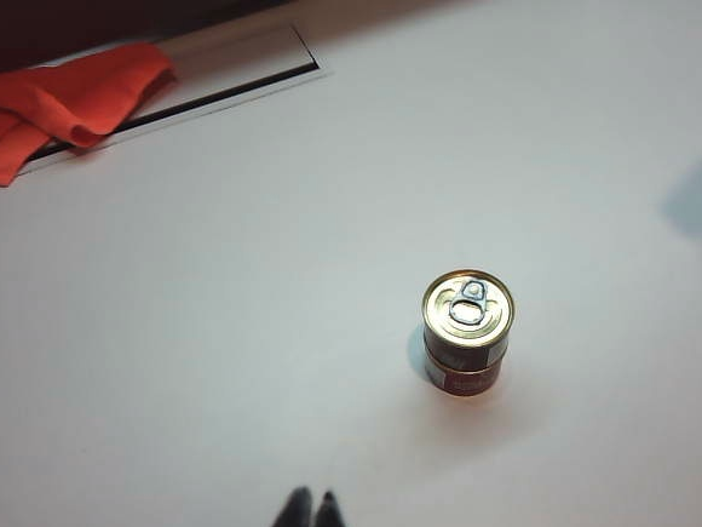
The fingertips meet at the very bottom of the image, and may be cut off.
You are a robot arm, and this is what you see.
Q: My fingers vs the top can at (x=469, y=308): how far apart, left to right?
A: 0.07 meters to the right
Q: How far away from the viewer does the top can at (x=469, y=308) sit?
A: Around 0.33 meters
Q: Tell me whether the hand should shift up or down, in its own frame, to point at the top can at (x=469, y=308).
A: Down
